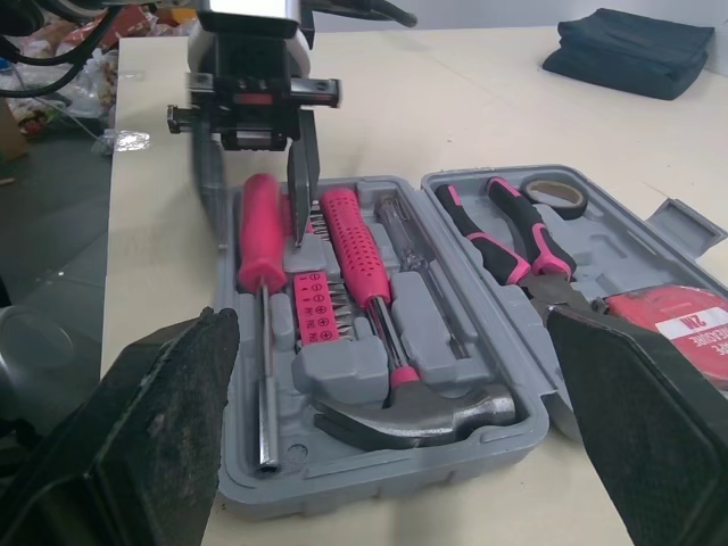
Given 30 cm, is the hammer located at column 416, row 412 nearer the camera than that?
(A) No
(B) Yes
(B) Yes
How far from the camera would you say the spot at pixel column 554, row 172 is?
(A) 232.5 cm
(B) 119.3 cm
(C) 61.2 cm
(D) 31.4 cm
(D) 31.4 cm
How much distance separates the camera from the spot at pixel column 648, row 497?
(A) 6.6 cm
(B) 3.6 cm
(A) 6.6 cm
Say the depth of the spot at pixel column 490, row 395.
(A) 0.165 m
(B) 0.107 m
(A) 0.165 m
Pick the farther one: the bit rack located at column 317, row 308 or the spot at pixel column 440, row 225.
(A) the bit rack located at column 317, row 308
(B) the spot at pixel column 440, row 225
(B) the spot at pixel column 440, row 225
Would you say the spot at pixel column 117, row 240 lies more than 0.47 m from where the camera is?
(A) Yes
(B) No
(B) No
